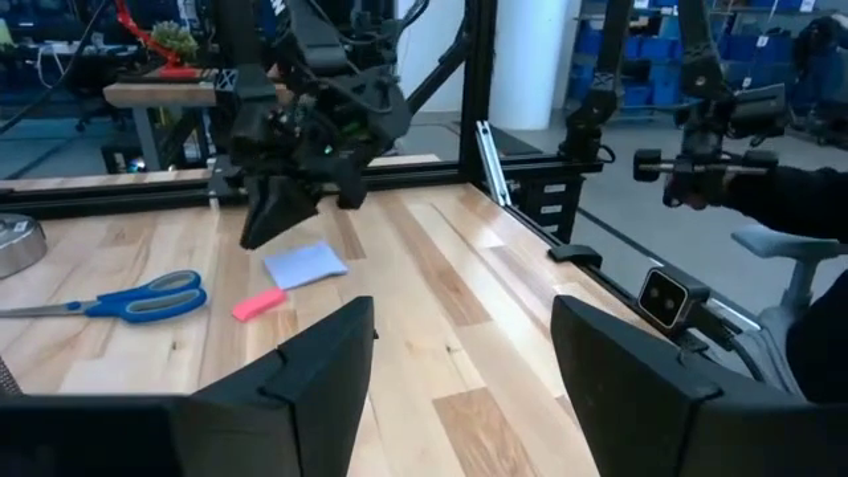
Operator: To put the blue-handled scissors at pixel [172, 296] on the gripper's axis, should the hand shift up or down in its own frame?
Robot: The gripper should go down.
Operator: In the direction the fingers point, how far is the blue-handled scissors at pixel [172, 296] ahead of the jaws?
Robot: 26.8cm along the approach axis.
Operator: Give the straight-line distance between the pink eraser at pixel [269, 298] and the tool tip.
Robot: My estimate: 35.4cm.
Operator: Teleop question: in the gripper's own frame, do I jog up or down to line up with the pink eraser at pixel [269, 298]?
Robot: Move down.
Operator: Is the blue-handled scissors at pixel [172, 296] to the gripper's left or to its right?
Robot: Going by the photo, left.
